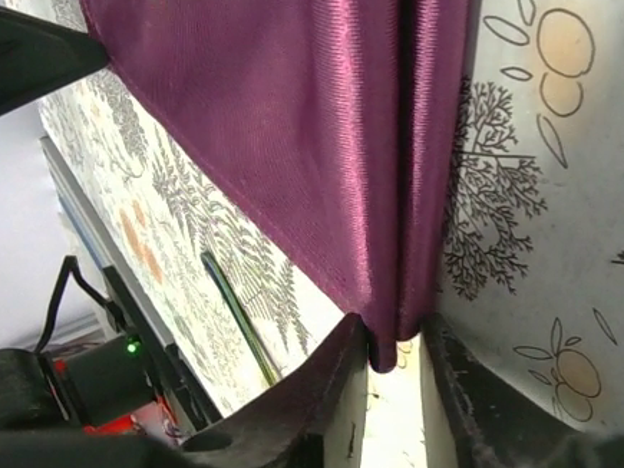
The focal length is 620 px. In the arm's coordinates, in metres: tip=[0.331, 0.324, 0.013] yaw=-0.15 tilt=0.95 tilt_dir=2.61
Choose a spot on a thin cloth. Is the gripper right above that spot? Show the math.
Thin cloth: at (276, 3)
Going straight down, the gripper lands at: (394, 323)
Error right in the image: about -0.041 m
Error up in the image: about 0.068 m
Image right, in the arm's axes = (cos(yaw), sin(yaw)) = (cos(-0.15), sin(-0.15)) = (0.989, -0.149)
Image up, in the arm's axes = (-sin(yaw), cos(yaw)) = (0.149, 0.989)
Move = error right * image right + error up * image up = -0.041 * (0.989, -0.149) + 0.068 * (0.149, 0.989) = (-0.030, 0.073) m
New position = tip + move = (0.331, 0.324) + (-0.030, 0.073) = (0.301, 0.397) m
Distance to move = sqrt((-0.030)^2 + 0.073^2) = 0.079 m
Lined up (within 0.02 m)? 0.079 >= 0.02, so no
